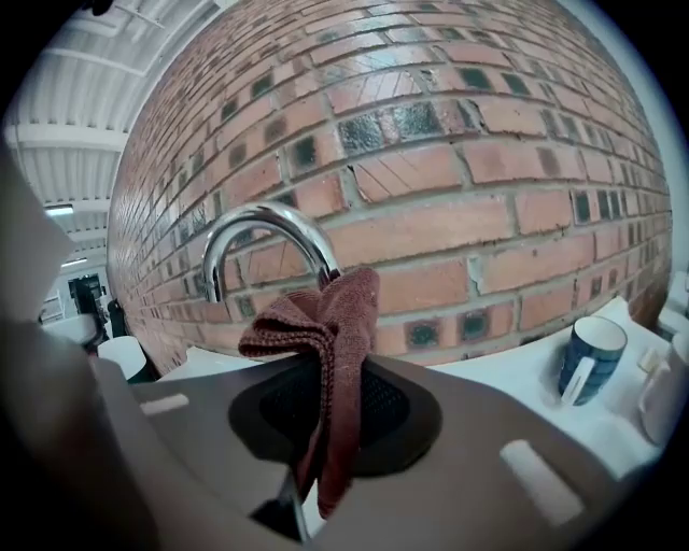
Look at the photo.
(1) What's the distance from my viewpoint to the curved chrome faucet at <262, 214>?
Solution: 10.9 centimetres
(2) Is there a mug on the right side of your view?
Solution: Yes, there is a mug on the counter at the right.
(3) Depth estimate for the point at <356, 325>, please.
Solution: 9.6 centimetres
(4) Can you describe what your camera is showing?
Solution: A reddish-brown cloth is in front of a chrome tap, with a brick wall behind, a patterned blue mug on a white counter to the right, and part of a room with a white ceiling on the left.
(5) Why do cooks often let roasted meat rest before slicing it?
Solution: Resting helps the meat hold on to its juices when it is cut.
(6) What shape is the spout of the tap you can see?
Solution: A curved hook, like an upside-down U
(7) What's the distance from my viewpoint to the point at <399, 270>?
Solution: 17.6 centimetres
